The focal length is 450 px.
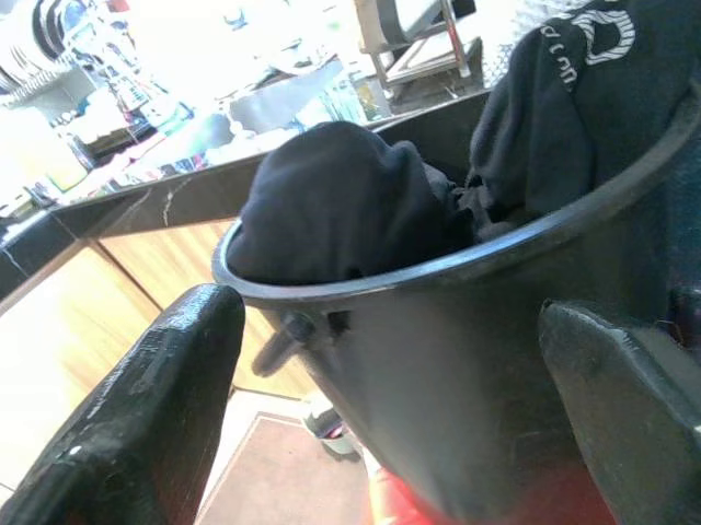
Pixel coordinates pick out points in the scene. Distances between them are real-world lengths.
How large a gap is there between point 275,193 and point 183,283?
110.1 centimetres

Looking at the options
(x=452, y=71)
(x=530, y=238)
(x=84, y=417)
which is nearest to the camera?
(x=84, y=417)

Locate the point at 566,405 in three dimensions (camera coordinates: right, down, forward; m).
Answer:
(0.044, 0.030, 0.093)

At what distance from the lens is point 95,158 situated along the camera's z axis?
4.809ft

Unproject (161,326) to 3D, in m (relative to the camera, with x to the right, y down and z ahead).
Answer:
(-0.032, 0.011, 0.074)

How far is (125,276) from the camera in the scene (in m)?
1.33

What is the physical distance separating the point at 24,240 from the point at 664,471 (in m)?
1.39

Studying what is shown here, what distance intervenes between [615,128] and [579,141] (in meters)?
0.01

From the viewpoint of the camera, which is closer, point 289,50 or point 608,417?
point 608,417

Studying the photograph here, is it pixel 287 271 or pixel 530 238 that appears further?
pixel 287 271

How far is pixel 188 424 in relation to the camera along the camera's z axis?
2.66 inches

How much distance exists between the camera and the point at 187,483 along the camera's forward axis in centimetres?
6.7

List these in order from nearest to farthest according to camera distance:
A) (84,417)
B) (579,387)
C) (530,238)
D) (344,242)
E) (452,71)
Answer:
(84,417), (579,387), (530,238), (344,242), (452,71)

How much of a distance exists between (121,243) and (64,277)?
186 millimetres

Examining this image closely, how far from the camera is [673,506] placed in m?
0.06

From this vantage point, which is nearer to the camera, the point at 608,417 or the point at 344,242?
the point at 608,417

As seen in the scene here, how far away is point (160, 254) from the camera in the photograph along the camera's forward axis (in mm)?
1144

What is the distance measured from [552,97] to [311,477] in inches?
49.73

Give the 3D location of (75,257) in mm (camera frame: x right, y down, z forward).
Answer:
(-768, -10, 1218)

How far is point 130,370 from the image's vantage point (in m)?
0.06

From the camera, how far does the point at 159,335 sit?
0.233 feet

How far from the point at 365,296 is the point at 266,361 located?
0.227 feet

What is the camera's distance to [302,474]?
1.27 metres
